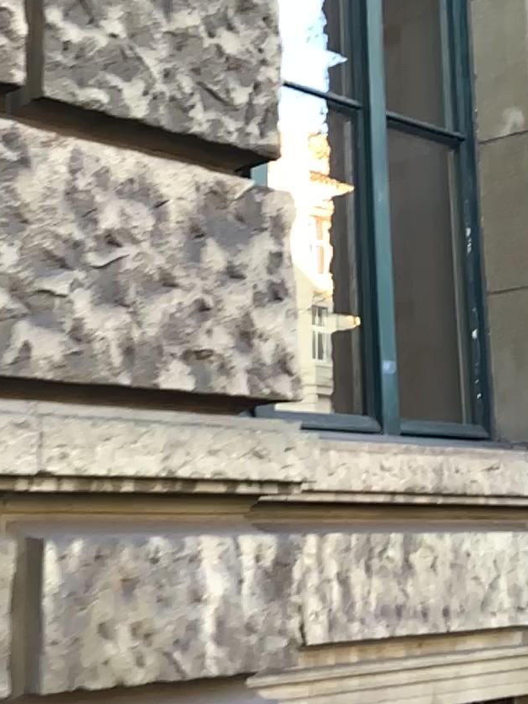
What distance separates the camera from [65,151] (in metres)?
2.40

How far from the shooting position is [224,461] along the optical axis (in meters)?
2.60

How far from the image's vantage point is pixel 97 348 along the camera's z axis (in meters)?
2.39

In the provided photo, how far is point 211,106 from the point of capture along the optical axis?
2678 millimetres

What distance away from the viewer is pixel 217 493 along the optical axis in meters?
2.73

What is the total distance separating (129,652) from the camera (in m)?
2.39

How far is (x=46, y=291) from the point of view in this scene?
91.4 inches

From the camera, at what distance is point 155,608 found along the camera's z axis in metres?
2.44

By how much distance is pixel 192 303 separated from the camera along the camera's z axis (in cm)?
258
